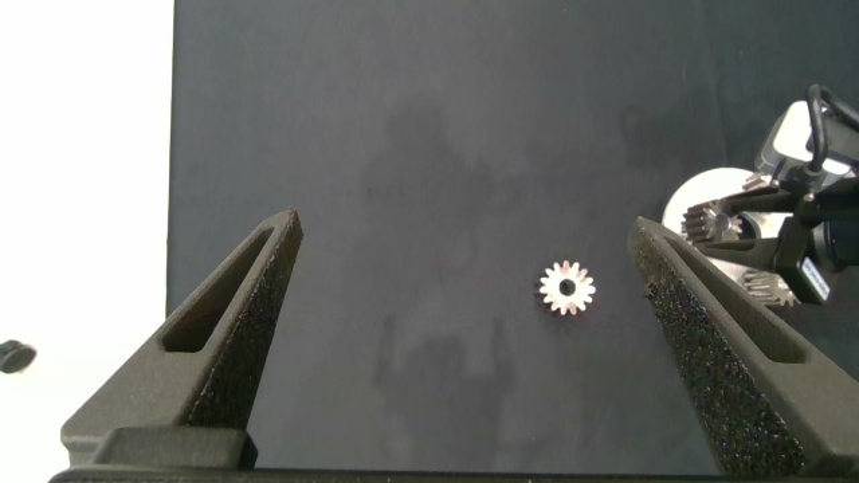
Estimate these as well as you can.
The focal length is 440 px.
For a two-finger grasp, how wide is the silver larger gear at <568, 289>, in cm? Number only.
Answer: 4.9
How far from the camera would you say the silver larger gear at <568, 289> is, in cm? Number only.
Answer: 42.4
